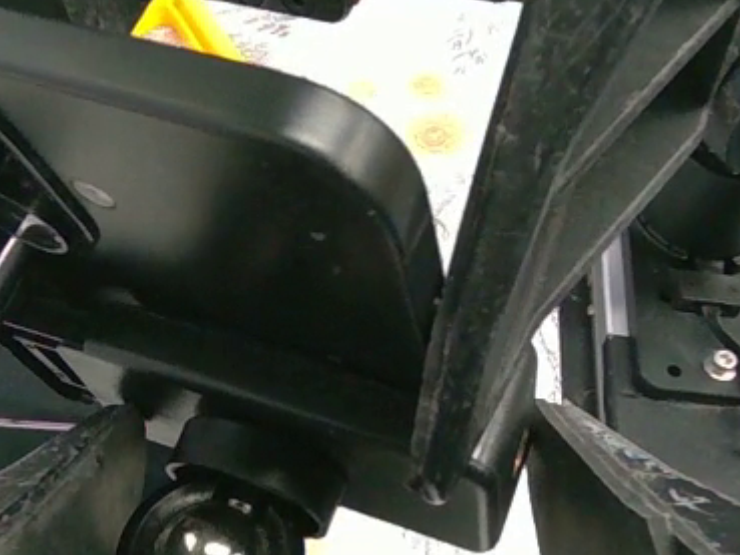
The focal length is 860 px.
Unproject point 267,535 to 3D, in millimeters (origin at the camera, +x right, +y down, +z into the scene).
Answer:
(-14, 36, 118)

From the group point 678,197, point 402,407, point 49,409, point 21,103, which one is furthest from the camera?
point 678,197

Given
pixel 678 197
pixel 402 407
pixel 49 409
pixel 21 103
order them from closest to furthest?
pixel 21 103 → pixel 402 407 → pixel 49 409 → pixel 678 197

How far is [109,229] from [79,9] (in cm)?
5.4

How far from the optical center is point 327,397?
11.5 centimetres

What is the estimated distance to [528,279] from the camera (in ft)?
0.34

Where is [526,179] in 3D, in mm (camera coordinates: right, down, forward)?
(16, -10, 92)

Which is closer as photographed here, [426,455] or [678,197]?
[426,455]

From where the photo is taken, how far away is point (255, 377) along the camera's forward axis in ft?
0.39

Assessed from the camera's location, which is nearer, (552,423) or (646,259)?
(552,423)

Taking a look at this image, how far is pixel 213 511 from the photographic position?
0.391ft

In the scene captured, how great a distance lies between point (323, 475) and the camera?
0.407 ft

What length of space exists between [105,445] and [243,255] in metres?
0.04

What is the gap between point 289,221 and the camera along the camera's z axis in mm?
90

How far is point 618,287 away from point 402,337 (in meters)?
0.33

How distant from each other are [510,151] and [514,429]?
5.1 cm

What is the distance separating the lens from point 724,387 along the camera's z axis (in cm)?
37.1

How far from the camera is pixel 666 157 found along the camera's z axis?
12.9 cm

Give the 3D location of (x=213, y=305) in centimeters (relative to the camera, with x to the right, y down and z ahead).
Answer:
(-2.1, 0.4, 11.4)

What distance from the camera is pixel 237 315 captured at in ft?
0.37

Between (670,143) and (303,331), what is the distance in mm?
63

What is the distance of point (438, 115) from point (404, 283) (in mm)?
412

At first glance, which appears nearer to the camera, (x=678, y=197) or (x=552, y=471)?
(x=552, y=471)
